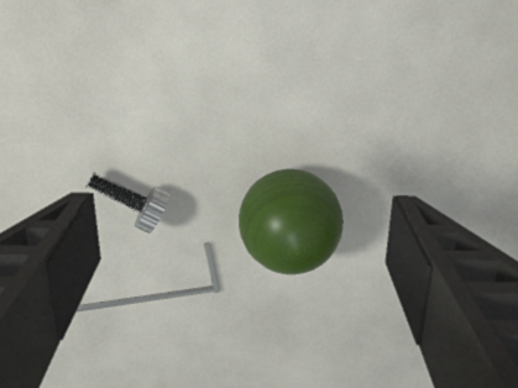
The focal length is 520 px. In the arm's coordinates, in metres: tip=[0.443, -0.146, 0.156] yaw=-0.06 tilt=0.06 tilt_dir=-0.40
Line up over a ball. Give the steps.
Ball: at (291, 221)
Going straight down, the gripper lands at: (234, 78)
Error right in the image ≈ 0.020 m
Error up in the image ≈ -0.044 m
Image right, in the arm's axes = (cos(yaw), sin(yaw)) = (cos(-0.06), sin(-0.06)) = (0.998, -0.060)
Image up, in the arm's axes = (-sin(yaw), cos(yaw)) = (0.060, 0.998)
Move = error right × image right + error up × image up = 0.020 × (0.998, -0.060) + (-0.044) × (0.060, 0.998) = (0.017, -0.045) m
Target = tip + move = (0.443, -0.146) + (0.017, -0.045) = (0.460, -0.191) m
Distance to move = √(0.017² + (-0.045)²) = 0.048 m
Lined up before the move (within 0.02 m)? 0.048 ≥ 0.02, so no
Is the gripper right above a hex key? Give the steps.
Hex key: at (166, 294)
Going straight down, the gripper lands at: (234, 78)
Error right in the image ≈ -0.034 m
Error up in the image ≈ -0.107 m
Image right, in the arm's axes = (cos(yaw), sin(yaw)) = (cos(-0.06), sin(-0.06)) = (0.998, -0.060)
Image up, in the arm's axes = (-sin(yaw), cos(yaw)) = (0.060, 0.998)
Move = error right × image right + error up × image up = -0.034 × (0.998, -0.060) + (-0.107) × (0.060, 0.998) = (-0.040, -0.105) m
Target = tip + move = (0.443, -0.146) + (-0.040, -0.105) = (0.403, -0.251) m
Distance to move = √((-0.040)² + (-0.105)²) = 0.112 m
Lined up (within 0.02 m)? 0.112 ≥ 0.02, so no
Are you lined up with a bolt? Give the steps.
Bolt: at (134, 200)
Going straight down, the gripper lands at: (234, 78)
Error right in the image ≈ -0.043 m
Error up in the image ≈ -0.051 m
Image right, in the arm's axes = (cos(yaw), sin(yaw)) = (cos(-0.06), sin(-0.06)) = (0.998, -0.060)
Image up, in the arm's axes = (-sin(yaw), cos(yaw)) = (0.060, 0.998)
Move = error right × image right + error up × image up = -0.043 × (0.998, -0.060) + (-0.051) × (0.060, 0.998) = (-0.046, -0.048) m
Target = tip + move = (0.443, -0.146) + (-0.046, -0.048) = (0.397, -0.194) m
Distance to move = √((-0.046)² + (-0.048)²) = 0.066 m
Lined up (within 0.02 m)? 0.066 ≥ 0.02, so no
